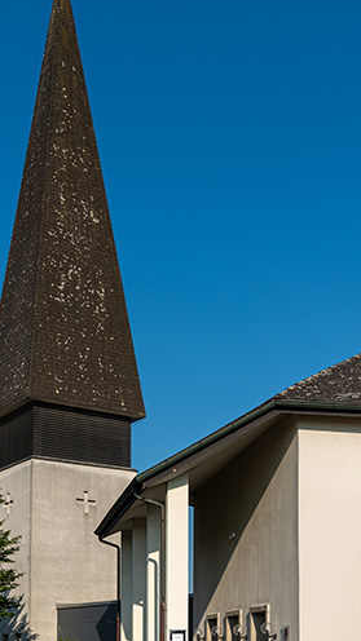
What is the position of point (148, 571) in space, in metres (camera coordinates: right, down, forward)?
(-0.66, 5.12, 20.91)

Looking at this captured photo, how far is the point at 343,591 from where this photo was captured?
18.4m

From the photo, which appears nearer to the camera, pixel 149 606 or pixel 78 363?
pixel 149 606

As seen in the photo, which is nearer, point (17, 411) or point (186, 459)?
point (186, 459)

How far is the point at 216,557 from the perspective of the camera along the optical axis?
80.0 feet

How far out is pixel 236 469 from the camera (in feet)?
74.8

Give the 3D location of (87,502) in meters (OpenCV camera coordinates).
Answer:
(-3.91, 7.62, 43.04)

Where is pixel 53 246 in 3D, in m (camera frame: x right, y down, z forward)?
(-5.64, -3.31, 45.44)

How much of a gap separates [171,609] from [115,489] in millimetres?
25654

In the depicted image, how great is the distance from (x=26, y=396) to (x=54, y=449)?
2640 mm

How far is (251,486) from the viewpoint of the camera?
21562mm

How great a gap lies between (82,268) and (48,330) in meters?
3.83

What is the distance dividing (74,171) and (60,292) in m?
6.52

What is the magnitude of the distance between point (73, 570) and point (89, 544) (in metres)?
1.39

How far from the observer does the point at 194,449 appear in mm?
18396

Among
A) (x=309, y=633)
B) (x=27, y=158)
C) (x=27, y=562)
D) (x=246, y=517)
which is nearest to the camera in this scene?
(x=309, y=633)

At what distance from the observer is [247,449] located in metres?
21.8

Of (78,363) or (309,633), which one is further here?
(78,363)

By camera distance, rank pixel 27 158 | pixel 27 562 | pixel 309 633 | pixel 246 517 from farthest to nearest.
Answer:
pixel 27 158, pixel 27 562, pixel 246 517, pixel 309 633

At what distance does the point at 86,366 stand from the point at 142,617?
21983 mm

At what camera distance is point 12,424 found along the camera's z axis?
44.4 metres

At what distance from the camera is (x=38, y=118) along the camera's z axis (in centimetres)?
4940

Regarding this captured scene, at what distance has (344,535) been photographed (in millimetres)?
18711
